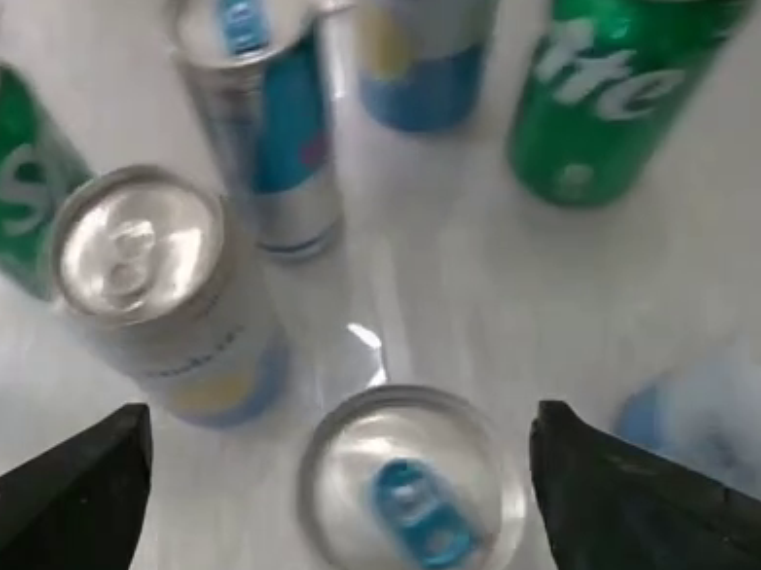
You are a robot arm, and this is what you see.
Is the direct distance between the blue-and-white can at (423, 10) and the gripper's fingertips over 100 millimeters? Yes or no?
yes
Would the gripper's fingertips be short of the green can at (643, 24) after a 90 millimeters push forward? Yes or no?
yes
In terms of the image's left and right, which way does the green can at (643, 24) go to reach the silver can at (154, 273)?
left
Is the blue-and-white can at (423, 10) located up or down from the silver can at (154, 273), as seen in the picture?
up
The silver can at (154, 273) stays where it is. Does the green can at (643, 24) need to move up or down in the image to get there?
down
